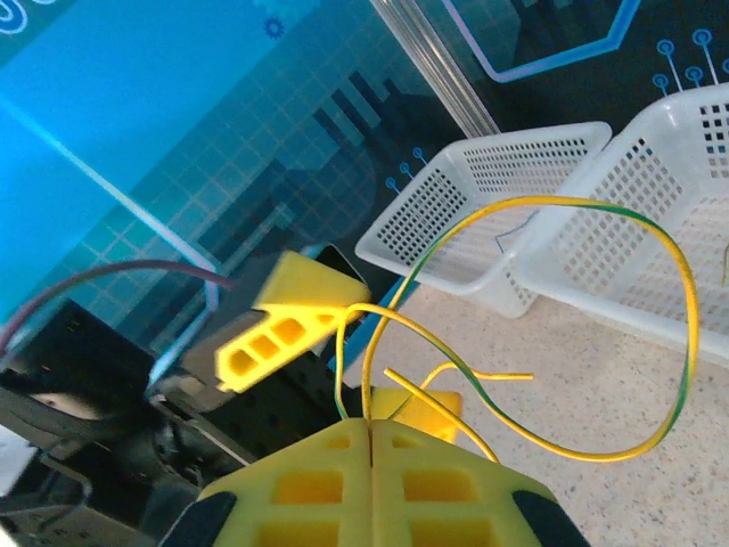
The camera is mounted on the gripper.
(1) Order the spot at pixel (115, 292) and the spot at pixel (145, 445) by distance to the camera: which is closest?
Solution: the spot at pixel (145, 445)
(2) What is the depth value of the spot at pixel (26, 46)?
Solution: 0.534 m
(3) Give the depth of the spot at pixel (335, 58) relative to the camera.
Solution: 0.689 m
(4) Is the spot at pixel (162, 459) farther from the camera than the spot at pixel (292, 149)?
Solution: no
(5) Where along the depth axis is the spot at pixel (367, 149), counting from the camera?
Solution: 0.738 m
